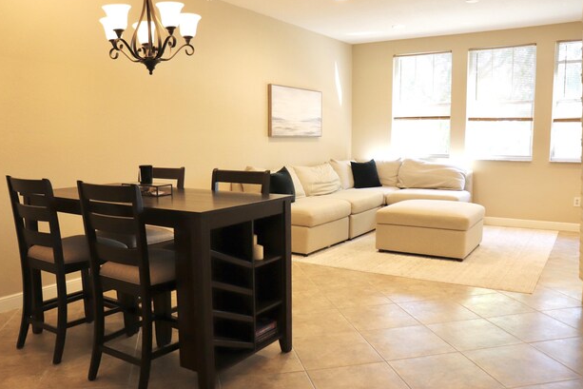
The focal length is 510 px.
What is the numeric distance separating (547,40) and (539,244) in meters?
2.58

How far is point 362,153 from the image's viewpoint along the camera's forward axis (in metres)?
7.71

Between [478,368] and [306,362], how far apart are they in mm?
866

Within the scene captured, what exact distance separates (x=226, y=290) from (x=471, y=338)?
1505 millimetres

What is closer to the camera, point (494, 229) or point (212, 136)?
point (212, 136)

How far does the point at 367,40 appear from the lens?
23.9 ft

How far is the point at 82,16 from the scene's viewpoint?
12.3 ft

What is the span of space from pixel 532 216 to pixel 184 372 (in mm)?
5398

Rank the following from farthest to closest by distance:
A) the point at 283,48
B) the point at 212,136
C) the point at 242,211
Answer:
the point at 283,48 → the point at 212,136 → the point at 242,211

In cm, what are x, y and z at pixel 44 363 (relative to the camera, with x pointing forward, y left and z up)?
(267, 129, -88)

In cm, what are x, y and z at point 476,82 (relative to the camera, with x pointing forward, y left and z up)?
(678, -246, 149)

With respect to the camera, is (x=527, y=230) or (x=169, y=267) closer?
(x=169, y=267)

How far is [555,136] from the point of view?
632 centimetres

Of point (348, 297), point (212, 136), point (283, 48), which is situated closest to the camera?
point (348, 297)

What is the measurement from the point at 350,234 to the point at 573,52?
11.5ft

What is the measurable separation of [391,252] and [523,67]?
3222 millimetres

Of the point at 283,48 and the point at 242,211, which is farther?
the point at 283,48

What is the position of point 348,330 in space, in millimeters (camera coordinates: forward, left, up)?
(3088, -345, -822)

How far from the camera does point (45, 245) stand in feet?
8.81

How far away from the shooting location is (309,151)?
21.8 feet

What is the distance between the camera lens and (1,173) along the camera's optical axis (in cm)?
333

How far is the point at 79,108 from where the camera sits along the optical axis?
3751 mm

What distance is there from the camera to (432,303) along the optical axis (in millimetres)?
3565
